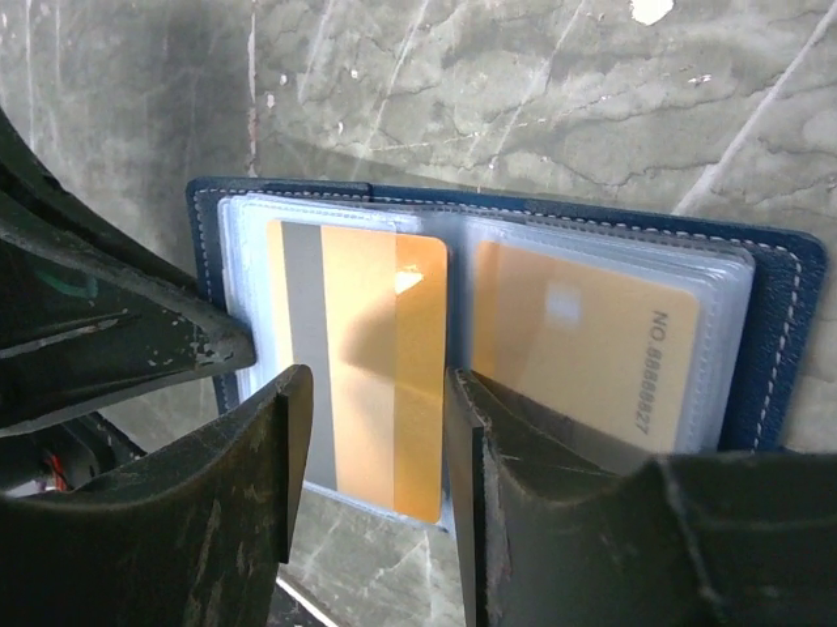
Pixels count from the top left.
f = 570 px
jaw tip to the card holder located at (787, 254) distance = 9.4 centimeters
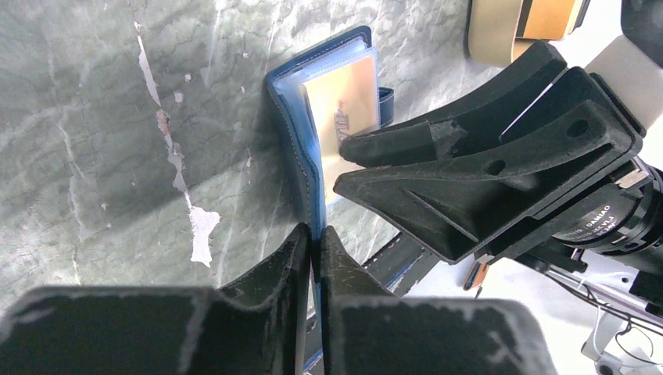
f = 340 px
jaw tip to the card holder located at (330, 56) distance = 9.8 centimeters
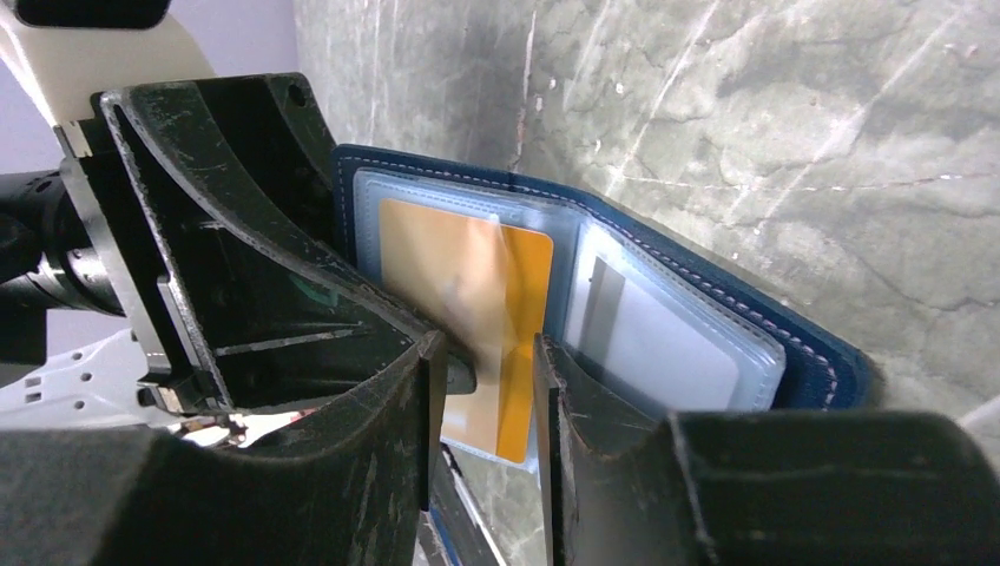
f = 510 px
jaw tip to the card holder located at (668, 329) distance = 5.7 centimeters
